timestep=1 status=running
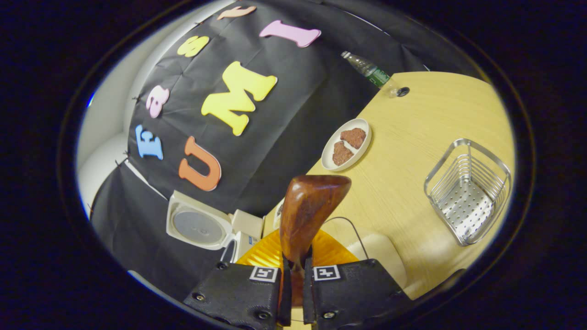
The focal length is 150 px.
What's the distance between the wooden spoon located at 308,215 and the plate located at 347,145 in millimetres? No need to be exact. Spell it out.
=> four hundred twenty-eight millimetres
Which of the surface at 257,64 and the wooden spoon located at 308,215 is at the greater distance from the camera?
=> the surface at 257,64
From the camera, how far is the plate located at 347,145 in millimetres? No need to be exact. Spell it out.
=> four hundred fifty-three millimetres
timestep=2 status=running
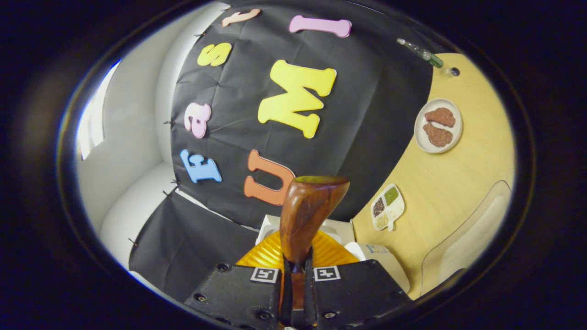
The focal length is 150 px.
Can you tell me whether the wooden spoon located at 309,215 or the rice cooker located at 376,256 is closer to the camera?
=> the wooden spoon
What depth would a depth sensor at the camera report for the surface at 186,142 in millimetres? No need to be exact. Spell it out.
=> seven hundred fifty-nine millimetres
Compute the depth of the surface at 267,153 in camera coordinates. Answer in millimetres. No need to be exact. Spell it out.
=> six hundred ninety-one millimetres
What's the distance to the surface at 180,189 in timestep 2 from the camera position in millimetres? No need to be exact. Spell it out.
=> nine hundred millimetres
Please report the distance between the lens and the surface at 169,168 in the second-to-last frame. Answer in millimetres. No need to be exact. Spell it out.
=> six hundred sixty millimetres
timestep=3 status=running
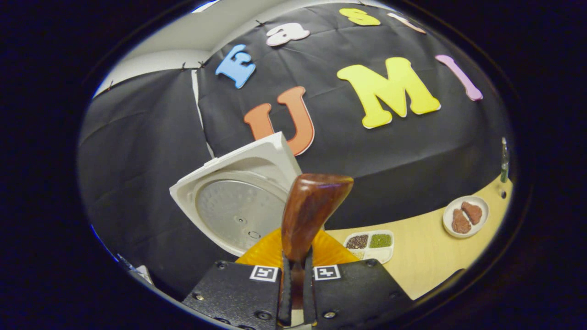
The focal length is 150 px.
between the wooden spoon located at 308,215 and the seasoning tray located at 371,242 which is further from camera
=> the seasoning tray
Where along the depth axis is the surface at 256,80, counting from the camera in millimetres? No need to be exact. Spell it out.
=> five hundred sixty-nine millimetres
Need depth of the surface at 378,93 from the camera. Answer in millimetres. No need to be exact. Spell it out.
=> four hundred fourteen millimetres
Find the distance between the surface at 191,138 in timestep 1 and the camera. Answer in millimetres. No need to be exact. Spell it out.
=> six hundred twenty-eight millimetres
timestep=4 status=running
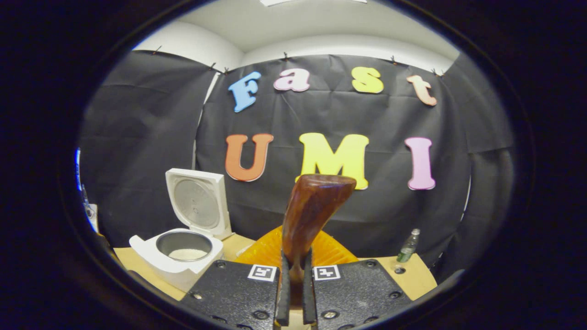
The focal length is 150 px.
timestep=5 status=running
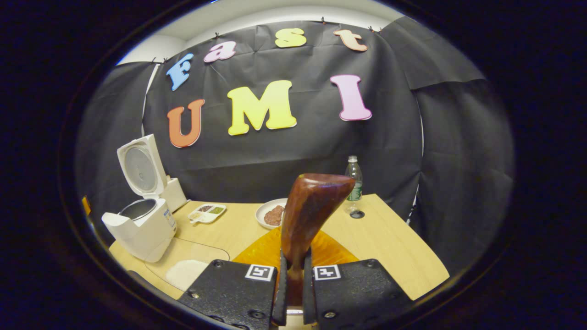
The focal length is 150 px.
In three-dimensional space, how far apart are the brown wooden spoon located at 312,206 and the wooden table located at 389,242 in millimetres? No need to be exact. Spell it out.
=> three hundred ninety-nine millimetres
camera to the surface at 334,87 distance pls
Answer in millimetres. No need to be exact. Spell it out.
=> six hundred thirty-four millimetres
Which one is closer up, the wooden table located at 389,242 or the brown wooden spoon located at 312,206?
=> the brown wooden spoon
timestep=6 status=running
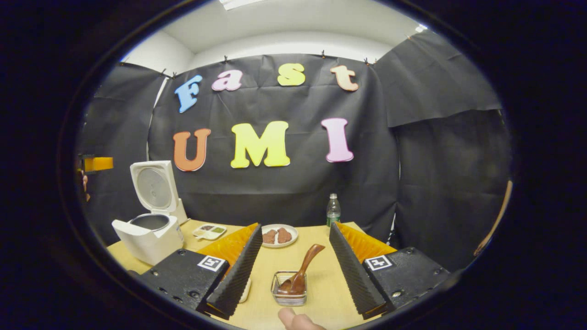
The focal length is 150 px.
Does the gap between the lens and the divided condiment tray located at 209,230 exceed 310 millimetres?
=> yes
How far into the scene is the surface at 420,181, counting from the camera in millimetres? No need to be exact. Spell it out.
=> six hundred thirty-one millimetres
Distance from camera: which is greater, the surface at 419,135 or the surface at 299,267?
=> the surface at 419,135
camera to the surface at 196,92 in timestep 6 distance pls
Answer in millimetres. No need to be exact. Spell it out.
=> seven hundred fifty-eight millimetres
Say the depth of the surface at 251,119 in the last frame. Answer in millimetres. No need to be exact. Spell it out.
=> eight hundred thirty-six millimetres
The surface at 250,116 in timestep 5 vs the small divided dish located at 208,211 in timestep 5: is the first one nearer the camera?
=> no
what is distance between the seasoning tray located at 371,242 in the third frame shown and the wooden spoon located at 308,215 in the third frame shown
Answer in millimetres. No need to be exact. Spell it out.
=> four hundred thirty-one millimetres
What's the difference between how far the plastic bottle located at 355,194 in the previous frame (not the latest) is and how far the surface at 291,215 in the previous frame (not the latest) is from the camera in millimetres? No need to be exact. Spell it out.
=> three hundred ninety-eight millimetres
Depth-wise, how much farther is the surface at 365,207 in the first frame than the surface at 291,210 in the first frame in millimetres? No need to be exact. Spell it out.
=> one hundred ninety-three millimetres
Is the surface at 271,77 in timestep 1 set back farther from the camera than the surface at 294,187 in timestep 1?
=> yes
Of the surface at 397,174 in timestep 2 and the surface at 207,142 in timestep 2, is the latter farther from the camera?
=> yes
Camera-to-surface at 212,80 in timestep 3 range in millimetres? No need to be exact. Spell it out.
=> five hundred ninety-four millimetres
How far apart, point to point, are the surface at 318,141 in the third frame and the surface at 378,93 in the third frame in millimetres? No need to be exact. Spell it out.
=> three hundred eighteen millimetres
